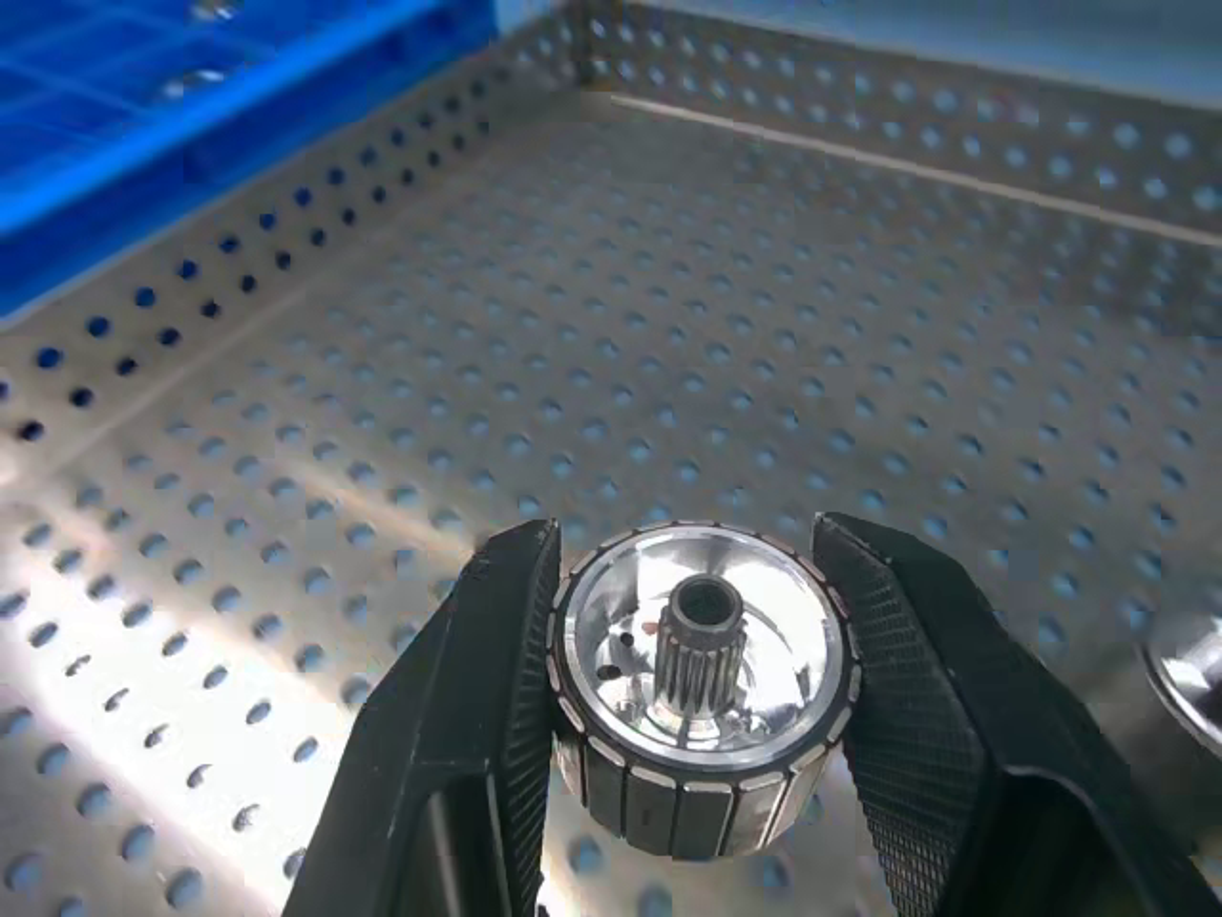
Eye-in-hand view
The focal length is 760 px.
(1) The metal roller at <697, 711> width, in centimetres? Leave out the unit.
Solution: 3.1
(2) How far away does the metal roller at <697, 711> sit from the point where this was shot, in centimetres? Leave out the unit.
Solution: 7.8
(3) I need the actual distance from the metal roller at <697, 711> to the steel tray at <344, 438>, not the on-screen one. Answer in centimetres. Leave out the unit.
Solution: 17.9
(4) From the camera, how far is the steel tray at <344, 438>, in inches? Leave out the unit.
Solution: 9.1
